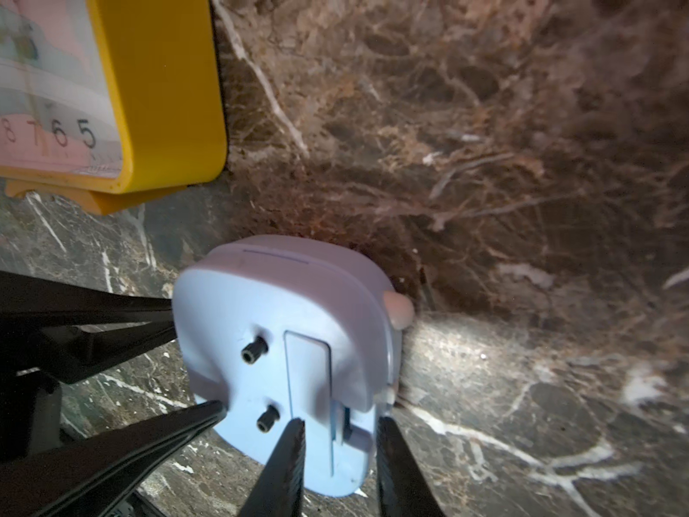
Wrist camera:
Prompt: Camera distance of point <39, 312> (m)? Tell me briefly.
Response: The camera sees point <39, 312> at a depth of 0.105 m.

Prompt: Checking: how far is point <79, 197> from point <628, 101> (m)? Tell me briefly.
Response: A straight line from point <79, 197> to point <628, 101> would be 0.183 m long.

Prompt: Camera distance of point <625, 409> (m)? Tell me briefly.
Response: From the lens, point <625, 409> is about 0.095 m away.

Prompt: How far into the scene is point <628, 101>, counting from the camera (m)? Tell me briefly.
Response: Point <628, 101> lies at roughly 0.074 m from the camera.

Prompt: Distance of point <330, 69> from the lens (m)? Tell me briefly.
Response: Looking through the camera, point <330, 69> is about 0.100 m away.

